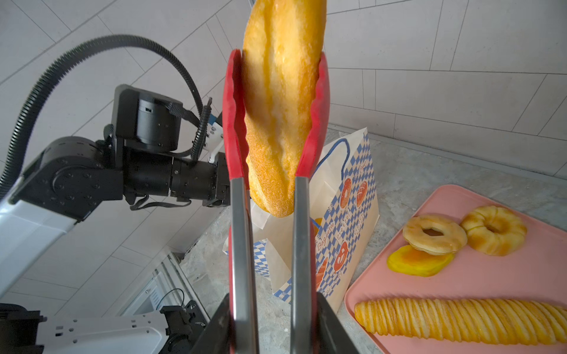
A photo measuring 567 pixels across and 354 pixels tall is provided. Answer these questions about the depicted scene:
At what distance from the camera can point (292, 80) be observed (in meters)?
0.110

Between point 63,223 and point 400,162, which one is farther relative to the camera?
point 400,162

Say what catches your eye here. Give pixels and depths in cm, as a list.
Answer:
- loaf (282, 107): 11.6 cm
- tray (478, 275): 38.1 cm
- baguette (460, 318): 34.0 cm
- flat yellow round (418, 260): 39.7 cm

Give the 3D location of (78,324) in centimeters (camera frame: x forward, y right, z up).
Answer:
(33.7, -33.3, -21.7)

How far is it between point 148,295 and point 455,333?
81.6cm

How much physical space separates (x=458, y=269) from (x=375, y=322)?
196 mm

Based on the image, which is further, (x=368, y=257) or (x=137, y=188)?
(x=368, y=257)

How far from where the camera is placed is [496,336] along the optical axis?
0.319 meters

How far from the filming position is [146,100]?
0.218m

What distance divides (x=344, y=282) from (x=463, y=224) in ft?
0.888

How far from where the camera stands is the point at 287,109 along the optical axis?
0.115 meters

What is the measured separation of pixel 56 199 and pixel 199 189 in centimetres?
14.0

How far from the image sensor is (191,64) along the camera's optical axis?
562mm

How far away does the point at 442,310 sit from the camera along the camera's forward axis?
356mm

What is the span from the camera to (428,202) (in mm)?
479

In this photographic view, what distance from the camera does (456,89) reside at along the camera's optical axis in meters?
0.437

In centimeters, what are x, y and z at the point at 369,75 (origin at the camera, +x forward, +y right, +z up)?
(54.3, 26.0, 28.8)

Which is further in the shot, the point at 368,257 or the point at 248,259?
the point at 368,257
